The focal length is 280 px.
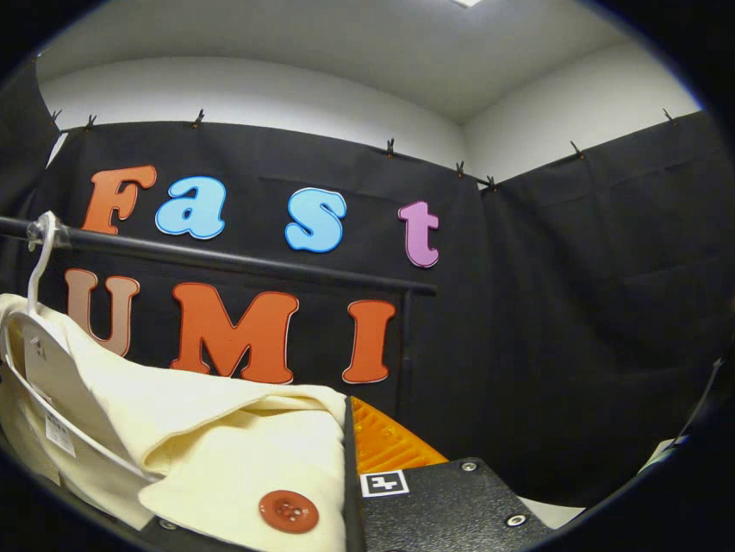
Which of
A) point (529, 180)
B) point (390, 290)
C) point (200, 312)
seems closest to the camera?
point (390, 290)

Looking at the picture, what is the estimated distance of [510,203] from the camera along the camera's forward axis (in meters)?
1.164

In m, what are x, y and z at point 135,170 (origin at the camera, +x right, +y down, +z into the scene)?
(-0.800, -0.424, 0.641)

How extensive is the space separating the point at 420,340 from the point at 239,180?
884 millimetres

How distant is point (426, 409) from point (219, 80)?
2.261 m

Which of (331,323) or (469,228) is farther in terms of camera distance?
(469,228)

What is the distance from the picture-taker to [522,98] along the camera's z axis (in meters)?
1.393

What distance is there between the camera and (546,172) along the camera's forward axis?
99.4 cm

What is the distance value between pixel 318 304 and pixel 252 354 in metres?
0.262

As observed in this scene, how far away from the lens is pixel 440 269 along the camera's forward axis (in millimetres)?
1037

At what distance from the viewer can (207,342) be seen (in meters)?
0.669

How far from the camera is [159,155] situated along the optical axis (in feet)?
2.275

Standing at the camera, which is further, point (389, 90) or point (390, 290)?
point (389, 90)

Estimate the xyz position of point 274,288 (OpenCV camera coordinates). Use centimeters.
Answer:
(-27.8, 4.4, 79.2)

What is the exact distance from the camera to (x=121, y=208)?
0.607 meters

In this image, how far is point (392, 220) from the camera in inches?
39.06

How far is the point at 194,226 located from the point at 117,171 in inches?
17.25

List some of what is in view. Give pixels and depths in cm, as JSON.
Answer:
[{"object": "dark rail", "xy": [214, 258], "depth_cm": 20.5}]
